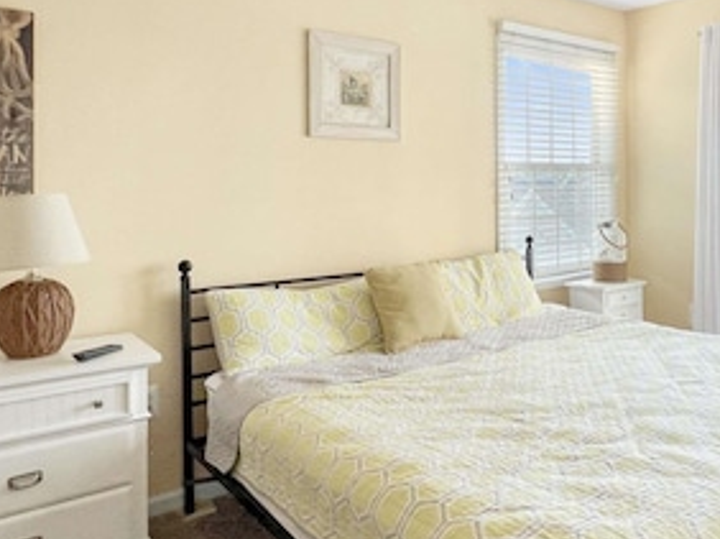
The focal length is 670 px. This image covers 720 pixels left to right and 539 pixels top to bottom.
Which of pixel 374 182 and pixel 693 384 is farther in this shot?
pixel 374 182

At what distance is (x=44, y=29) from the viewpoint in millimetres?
2983

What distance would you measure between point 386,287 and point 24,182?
149cm

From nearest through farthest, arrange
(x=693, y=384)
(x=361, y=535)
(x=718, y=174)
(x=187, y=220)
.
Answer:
1. (x=361, y=535)
2. (x=693, y=384)
3. (x=187, y=220)
4. (x=718, y=174)

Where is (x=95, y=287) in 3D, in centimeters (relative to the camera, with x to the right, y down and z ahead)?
(-103, 6, 314)

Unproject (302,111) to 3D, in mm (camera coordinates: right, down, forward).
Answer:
(-245, -812, 3518)

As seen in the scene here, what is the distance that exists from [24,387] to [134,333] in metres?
0.69

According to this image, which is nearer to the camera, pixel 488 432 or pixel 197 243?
pixel 488 432

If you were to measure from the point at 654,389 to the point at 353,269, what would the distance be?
188 centimetres

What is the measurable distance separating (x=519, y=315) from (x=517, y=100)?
4.90 ft

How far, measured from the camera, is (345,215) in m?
3.70

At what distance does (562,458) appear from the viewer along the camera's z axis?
1770 mm

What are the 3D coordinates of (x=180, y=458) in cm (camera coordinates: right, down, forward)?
(-74, 83, 336)

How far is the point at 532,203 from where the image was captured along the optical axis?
14.3 feet

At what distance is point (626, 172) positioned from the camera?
4.82m

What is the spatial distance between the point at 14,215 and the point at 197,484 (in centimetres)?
143

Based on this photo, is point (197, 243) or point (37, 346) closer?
point (37, 346)

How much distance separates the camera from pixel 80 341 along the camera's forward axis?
3.07m

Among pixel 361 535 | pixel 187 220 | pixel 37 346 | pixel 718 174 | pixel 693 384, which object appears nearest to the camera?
pixel 361 535

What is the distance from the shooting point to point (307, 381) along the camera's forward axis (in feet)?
8.98

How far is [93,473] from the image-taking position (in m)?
2.73

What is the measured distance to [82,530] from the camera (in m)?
2.72

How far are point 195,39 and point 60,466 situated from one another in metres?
1.83
